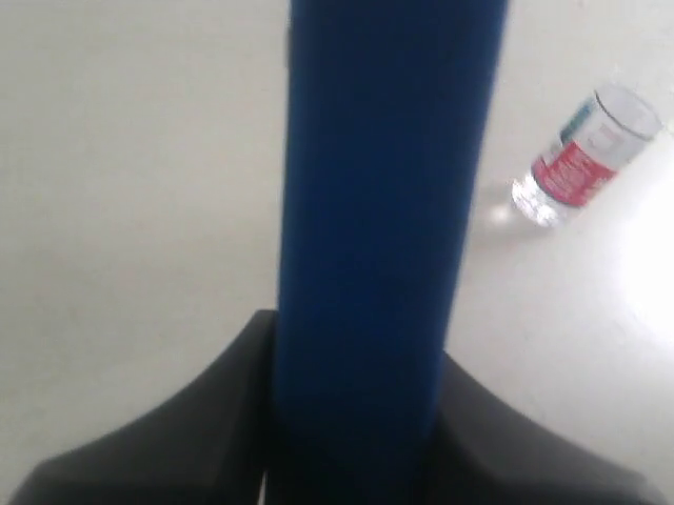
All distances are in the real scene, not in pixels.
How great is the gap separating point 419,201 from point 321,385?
0.107ft

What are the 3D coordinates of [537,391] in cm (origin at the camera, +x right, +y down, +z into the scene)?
(14.9, 12.0, 38.4)

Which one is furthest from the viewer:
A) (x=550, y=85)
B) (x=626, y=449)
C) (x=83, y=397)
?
(x=550, y=85)

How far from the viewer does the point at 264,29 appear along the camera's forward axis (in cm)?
54.5

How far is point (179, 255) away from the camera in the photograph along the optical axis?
35.4cm

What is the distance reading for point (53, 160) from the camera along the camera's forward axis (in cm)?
36.8

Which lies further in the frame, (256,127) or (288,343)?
(256,127)

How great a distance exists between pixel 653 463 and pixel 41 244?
45.2 cm

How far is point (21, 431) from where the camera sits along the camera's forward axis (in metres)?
0.265

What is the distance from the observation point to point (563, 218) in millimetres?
469

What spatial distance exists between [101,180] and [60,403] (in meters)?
0.159

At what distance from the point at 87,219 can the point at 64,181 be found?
3.6 cm

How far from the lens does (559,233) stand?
501 millimetres

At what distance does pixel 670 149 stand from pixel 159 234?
646mm

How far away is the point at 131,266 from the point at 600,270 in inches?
16.11

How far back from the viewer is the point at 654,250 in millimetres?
534

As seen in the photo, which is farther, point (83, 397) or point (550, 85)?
point (550, 85)

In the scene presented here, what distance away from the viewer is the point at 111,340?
30.6 cm

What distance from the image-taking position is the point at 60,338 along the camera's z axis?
0.298 m

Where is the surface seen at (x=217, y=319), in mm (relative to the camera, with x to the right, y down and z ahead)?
(-76, 58, 335)

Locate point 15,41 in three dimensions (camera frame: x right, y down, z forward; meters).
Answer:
(-0.259, -0.152, 0.425)

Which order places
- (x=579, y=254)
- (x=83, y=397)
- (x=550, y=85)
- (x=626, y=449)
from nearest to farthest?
1. (x=83, y=397)
2. (x=626, y=449)
3. (x=579, y=254)
4. (x=550, y=85)

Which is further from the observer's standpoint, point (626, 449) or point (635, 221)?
point (635, 221)
